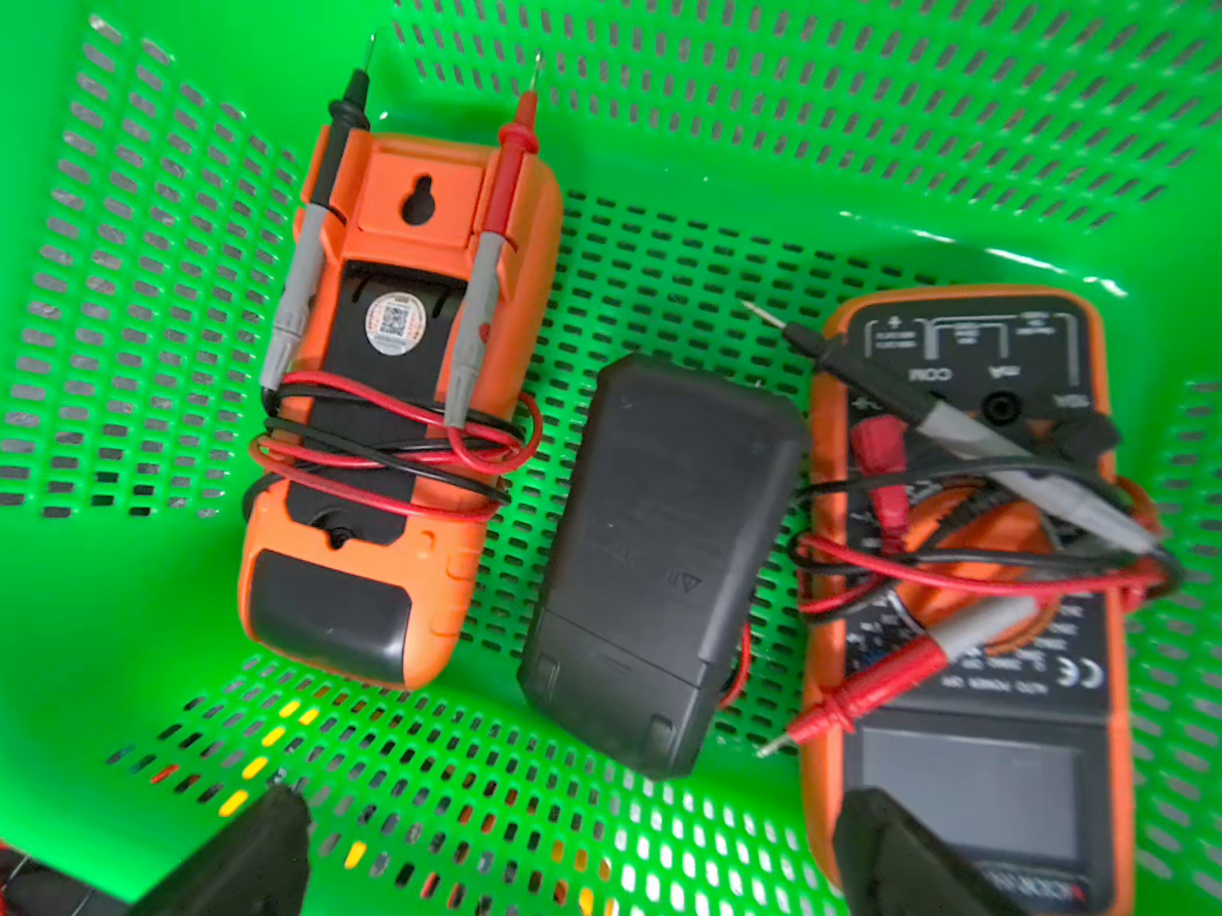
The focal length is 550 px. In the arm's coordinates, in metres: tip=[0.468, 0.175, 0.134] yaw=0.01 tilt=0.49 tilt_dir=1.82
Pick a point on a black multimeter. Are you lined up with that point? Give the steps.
Black multimeter: pixel (651, 555)
Where the gripper would land: (620, 672)
Error right in the picture ≈ 0.009 m
Error up in the picture ≈ 0.035 m
Picture right, in the arm's axes = (cos(yaw), sin(yaw)) = (cos(0.01), sin(0.01)) = (1.000, 0.010)
Picture up, in the arm's axes = (-sin(yaw), cos(yaw)) = (-0.010, 1.000)
Move = error right · picture right + error up · picture up = 0.009 · (1.000, 0.010) + 0.035 · (-0.010, 1.000) = (0.009, 0.035) m
New position = tip + move = (0.468, 0.175) + (0.009, 0.035) = (0.477, 0.210) m
Length of the move = √(0.009² + 0.035²) = 0.036 m
Lined up (within 0.02 m)? 0.036 ≥ 0.02, so no
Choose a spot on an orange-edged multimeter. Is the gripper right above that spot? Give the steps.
Orange-edged multimeter: pixel (967, 600)
Where the gripper would land: (620, 672)
Error right in the picture ≈ 0.096 m
Error up in the picture ≈ 0.025 m
Picture right, in the arm's axes = (cos(yaw), sin(yaw)) = (cos(0.01), sin(0.01)) = (1.000, 0.010)
Picture up, in the arm's axes = (-sin(yaw), cos(yaw)) = (-0.010, 1.000)
Move = error right · picture right + error up · picture up = 0.096 · (1.000, 0.010) + 0.025 · (-0.010, 1.000) = (0.096, 0.026) m
New position = tip + move = (0.468, 0.175) + (0.096, 0.026) = (0.564, 0.201) m
Length of the move = √(0.096² + 0.026²) = 0.099 m
Lined up (within 0.02 m)? 0.099 ≥ 0.02, so no
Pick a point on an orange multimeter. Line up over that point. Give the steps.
Orange multimeter: pixel (404, 409)
Where the gripper would land: (620, 672)
Error right in the picture ≈ -0.063 m
Error up in the picture ≈ 0.076 m
Picture right, in the arm's axes = (cos(yaw), sin(yaw)) = (cos(0.01), sin(0.01)) = (1.000, 0.010)
Picture up, in the arm's axes = (-sin(yaw), cos(yaw)) = (-0.010, 1.000)
Move = error right · picture right + error up · picture up = -0.063 · (1.000, 0.010) + 0.076 · (-0.010, 1.000) = (-0.064, 0.075) m
New position = tip + move = (0.468, 0.175) + (-0.064, 0.075) = (0.404, 0.250) m
Length of the move = √((-0.064)² + 0.075²) = 0.099 m
Lined up before the move (within 0.02 m)? 0.099 ≥ 0.02, so no
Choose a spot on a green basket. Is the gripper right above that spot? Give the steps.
Green basket: pixel (35, 600)
Where the gripper would land: (620, 672)
Error right in the picture ≈ -0.166 m
Error up in the picture ≈ 0.023 m
Picture right, in the arm's axes = (cos(yaw), sin(yaw)) = (cos(0.01), sin(0.01)) = (1.000, 0.010)
Picture up, in the arm's axes = (-sin(yaw), cos(yaw)) = (-0.010, 1.000)
Move = error right · picture right + error up · picture up = -0.166 · (1.000, 0.010) + 0.023 · (-0.010, 1.000) = (-0.166, 0.021) m
New position = tip + move = (0.468, 0.175) + (-0.166, 0.021) = (0.302, 0.196) m
Length of the move = √((-0.166)² + 0.021²) = 0.167 m
Lined up (within 0.02 m)? 0.167 ≥ 0.02, so no
